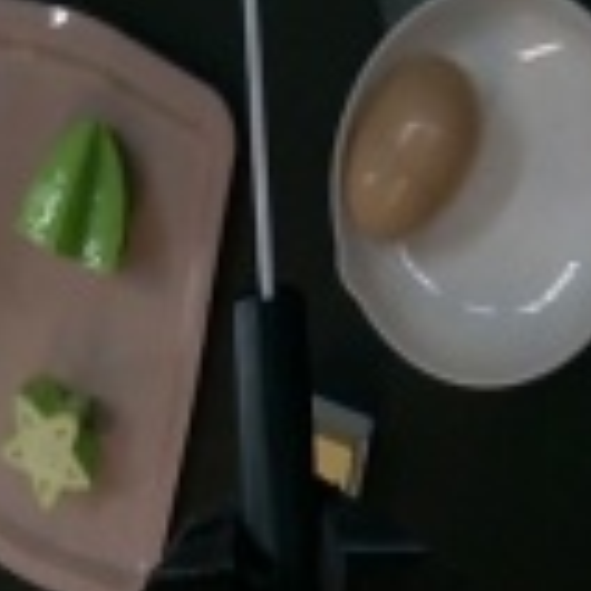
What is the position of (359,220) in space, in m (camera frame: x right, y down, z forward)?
(0.024, -0.021, 0.347)

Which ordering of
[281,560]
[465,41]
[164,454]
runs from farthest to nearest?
[164,454] → [465,41] → [281,560]

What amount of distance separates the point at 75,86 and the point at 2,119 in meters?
0.04

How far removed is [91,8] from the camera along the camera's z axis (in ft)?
1.27

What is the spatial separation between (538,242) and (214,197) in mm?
135

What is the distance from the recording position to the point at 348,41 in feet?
1.20

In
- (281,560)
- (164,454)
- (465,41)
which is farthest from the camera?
(164,454)

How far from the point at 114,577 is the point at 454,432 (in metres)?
0.18

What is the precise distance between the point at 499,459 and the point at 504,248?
71 millimetres

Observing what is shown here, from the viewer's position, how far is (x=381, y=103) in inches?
13.28

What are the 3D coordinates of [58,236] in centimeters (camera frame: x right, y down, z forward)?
(-10.1, -1.8, 37.1)

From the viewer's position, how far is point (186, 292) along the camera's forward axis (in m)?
0.40

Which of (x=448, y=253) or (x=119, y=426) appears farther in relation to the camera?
(x=119, y=426)

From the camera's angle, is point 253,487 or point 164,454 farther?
point 164,454

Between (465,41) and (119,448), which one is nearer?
(465,41)

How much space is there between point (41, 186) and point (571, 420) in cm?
23.8

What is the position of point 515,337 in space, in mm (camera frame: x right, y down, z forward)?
(87, 13, 355)

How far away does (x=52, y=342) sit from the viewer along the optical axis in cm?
42.9

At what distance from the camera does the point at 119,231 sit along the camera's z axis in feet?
1.24

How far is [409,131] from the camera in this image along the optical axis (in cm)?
33.0

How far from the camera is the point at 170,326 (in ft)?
1.34

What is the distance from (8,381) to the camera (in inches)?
17.36

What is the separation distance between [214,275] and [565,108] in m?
0.15
